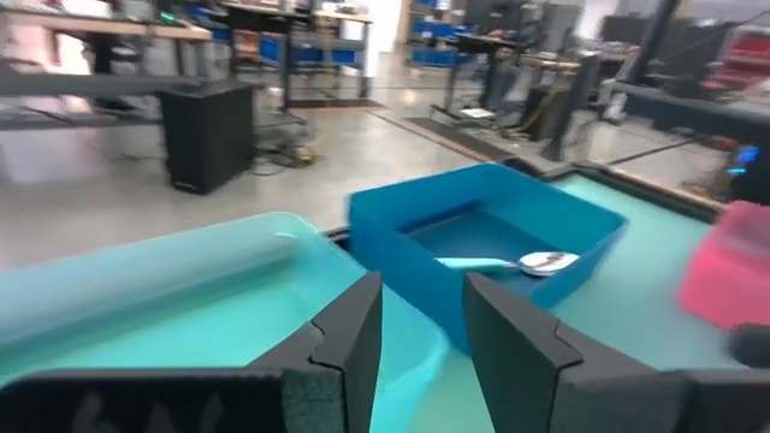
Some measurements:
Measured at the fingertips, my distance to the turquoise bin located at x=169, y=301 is 26.8 cm.
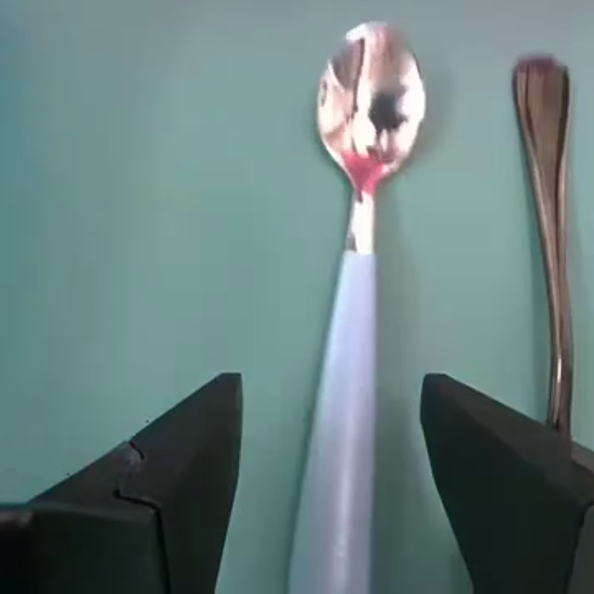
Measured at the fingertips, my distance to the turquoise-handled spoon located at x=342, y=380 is 0.8 cm.
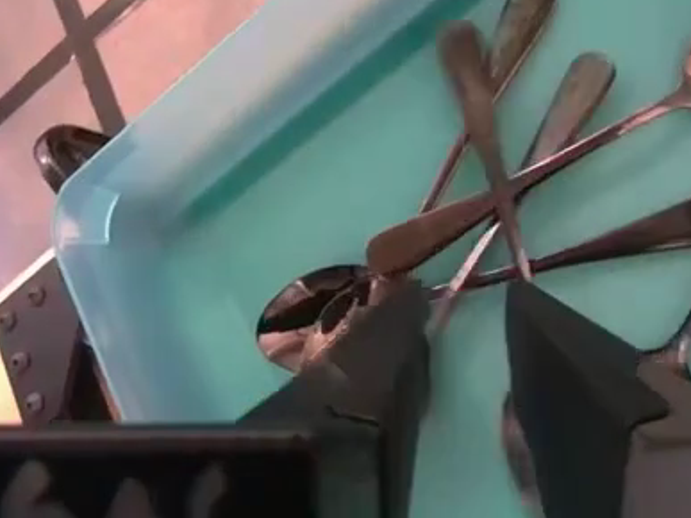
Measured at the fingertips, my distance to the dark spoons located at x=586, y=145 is 10.8 cm.
